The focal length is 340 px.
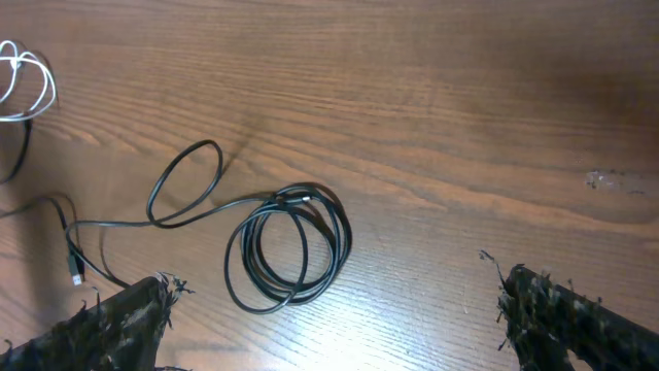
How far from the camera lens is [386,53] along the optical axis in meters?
0.33

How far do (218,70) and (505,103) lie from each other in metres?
0.31

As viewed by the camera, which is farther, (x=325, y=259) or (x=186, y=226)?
(x=186, y=226)

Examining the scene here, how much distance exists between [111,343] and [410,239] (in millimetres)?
257

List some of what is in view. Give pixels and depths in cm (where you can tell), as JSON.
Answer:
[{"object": "brown wood-grain worktop", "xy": [463, 124], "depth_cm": 29.4}, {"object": "coiled black cable", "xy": [289, 250]}]

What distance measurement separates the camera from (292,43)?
362 millimetres

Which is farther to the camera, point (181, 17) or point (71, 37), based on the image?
point (71, 37)

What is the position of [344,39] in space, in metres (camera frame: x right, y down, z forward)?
(0.018, -0.148, 0.342)

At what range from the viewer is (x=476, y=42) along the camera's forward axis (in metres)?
0.30

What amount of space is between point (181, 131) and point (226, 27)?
0.443 feet

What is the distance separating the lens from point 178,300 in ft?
1.25

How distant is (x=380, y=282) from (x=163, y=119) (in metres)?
0.33

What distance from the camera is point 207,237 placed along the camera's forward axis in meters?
0.37

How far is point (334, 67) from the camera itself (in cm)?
34.2

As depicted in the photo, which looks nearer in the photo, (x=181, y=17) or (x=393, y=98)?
(x=393, y=98)

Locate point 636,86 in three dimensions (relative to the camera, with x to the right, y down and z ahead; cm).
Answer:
(23.7, -7.5, 25.4)

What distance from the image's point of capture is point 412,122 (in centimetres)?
30.9

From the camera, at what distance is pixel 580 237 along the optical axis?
0.26 m
